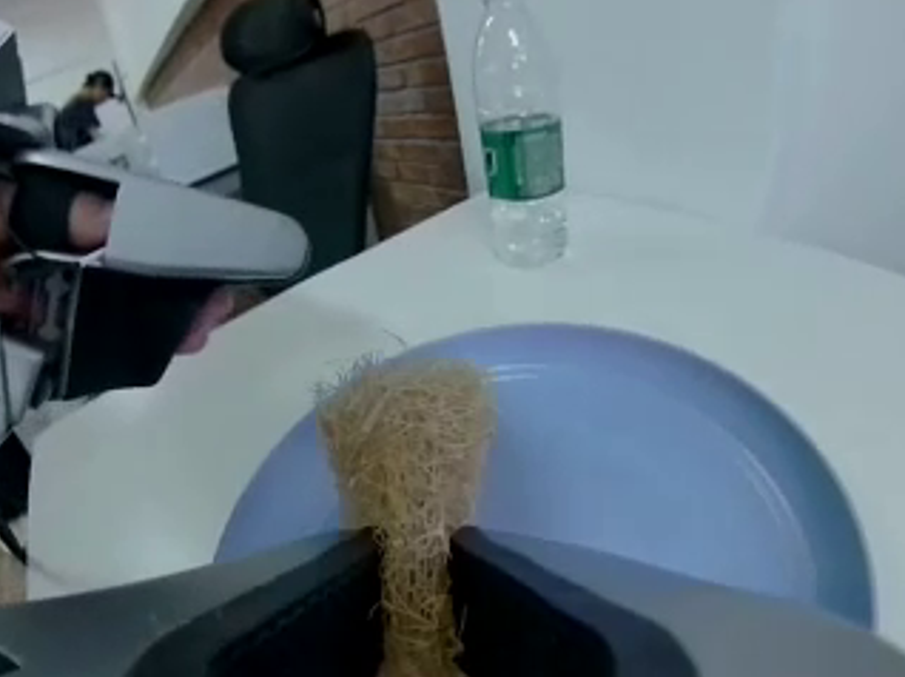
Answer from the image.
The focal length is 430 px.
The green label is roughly 5.8 centimetres across.
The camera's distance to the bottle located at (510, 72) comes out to 28.1 centimetres.
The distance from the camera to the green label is 29.9 centimetres.
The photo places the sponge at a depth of 10.1 centimetres.
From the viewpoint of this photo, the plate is 19.2 centimetres away.
